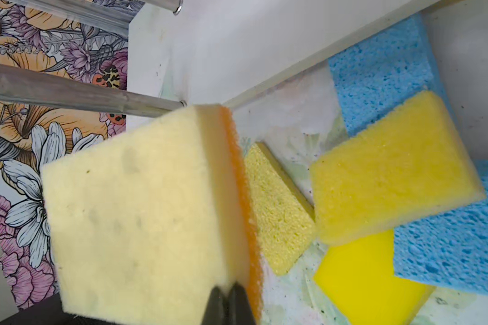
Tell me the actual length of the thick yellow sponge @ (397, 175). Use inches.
approximately 4.5 inches

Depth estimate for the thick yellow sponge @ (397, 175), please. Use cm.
approximately 20.3 centimeters

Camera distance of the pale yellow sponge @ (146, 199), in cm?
approximately 11.1 centimeters

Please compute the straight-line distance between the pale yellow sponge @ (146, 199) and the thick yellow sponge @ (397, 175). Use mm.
approximately 170 millimeters

